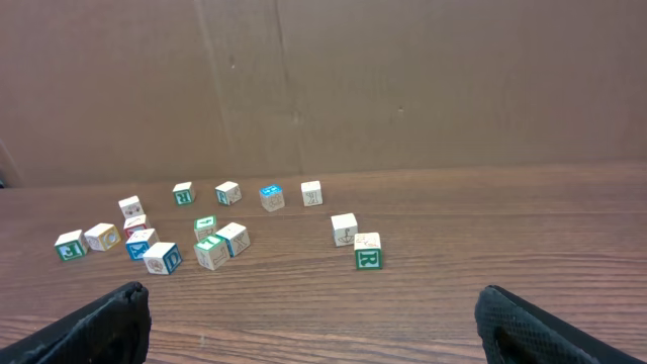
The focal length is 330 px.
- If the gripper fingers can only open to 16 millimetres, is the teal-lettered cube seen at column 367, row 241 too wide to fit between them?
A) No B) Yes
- B
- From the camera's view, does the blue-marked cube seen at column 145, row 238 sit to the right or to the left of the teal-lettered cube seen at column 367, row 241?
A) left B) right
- A
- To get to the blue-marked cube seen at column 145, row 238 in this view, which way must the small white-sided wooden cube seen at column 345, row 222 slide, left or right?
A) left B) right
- A
